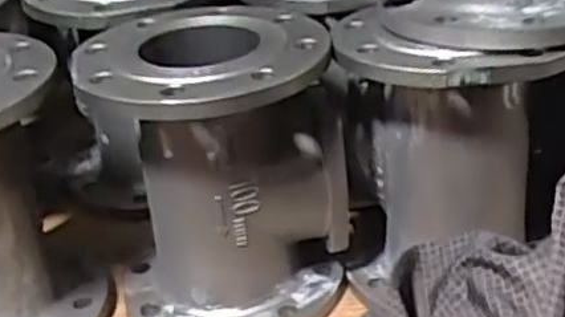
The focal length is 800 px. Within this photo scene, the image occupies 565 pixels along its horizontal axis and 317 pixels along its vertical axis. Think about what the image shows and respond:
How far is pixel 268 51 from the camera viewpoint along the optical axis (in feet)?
2.084

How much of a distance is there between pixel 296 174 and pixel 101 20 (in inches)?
9.89

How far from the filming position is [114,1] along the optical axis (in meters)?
0.774

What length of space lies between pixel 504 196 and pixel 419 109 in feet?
0.429

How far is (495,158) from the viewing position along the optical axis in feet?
2.250

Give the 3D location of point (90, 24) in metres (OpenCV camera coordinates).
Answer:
(-0.184, -0.129, 0.775)

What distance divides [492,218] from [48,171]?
531mm

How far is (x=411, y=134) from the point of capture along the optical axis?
0.664 metres

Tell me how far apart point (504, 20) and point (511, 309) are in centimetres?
36.7

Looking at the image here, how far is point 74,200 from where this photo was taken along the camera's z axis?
36.19 inches

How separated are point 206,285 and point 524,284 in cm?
47.8

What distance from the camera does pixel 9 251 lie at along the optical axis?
2.262 feet

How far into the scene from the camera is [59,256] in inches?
32.52

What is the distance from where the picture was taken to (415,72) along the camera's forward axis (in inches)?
23.65

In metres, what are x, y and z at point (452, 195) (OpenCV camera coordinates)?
(0.154, 0.033, 0.711)

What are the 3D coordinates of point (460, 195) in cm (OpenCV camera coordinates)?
(16.0, 3.3, 70.8)

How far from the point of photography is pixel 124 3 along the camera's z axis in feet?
2.530

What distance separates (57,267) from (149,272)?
101 mm
